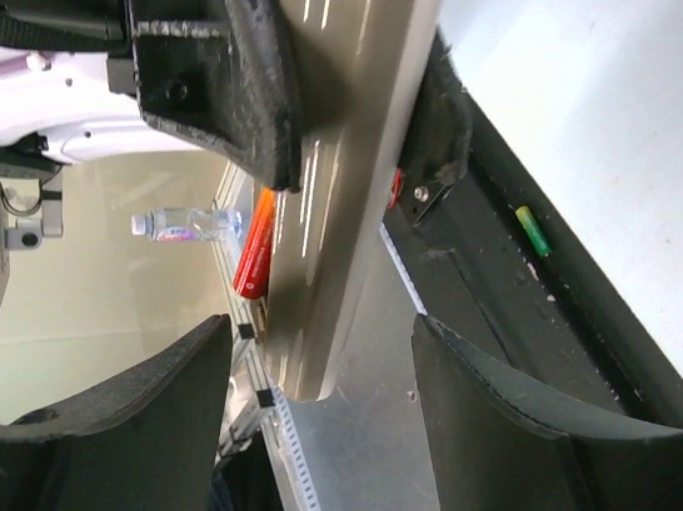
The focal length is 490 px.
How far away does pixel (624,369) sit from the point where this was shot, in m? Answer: 0.325m.
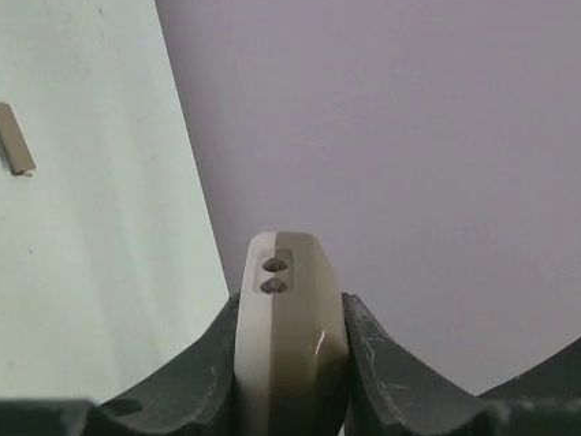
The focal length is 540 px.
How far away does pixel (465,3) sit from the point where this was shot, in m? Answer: 0.751m.
